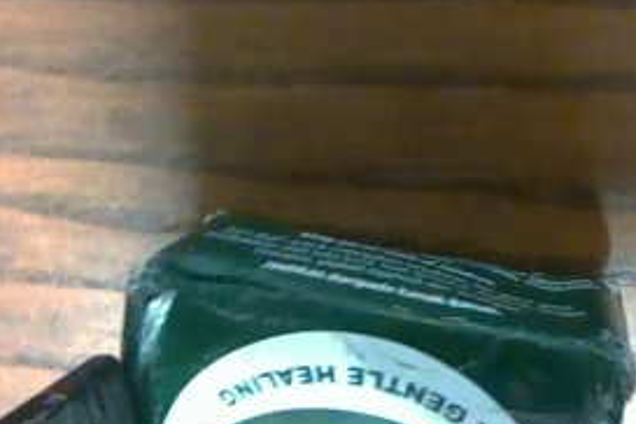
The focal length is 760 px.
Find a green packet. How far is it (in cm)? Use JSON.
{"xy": [385, 387], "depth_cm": 8.1}
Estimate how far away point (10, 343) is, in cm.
12.2
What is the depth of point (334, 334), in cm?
8.3
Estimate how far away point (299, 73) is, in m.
0.112
